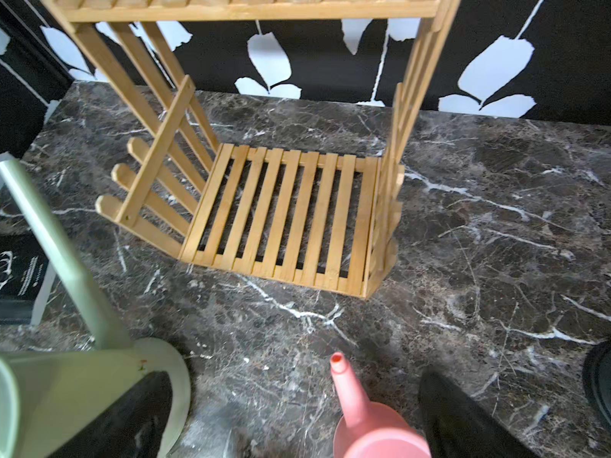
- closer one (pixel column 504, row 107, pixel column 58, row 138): Pixel column 504, row 107
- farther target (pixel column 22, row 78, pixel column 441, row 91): Pixel column 22, row 78
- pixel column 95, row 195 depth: 47.2 cm
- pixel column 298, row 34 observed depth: 42.6 cm
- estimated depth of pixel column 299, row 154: 44.0 cm
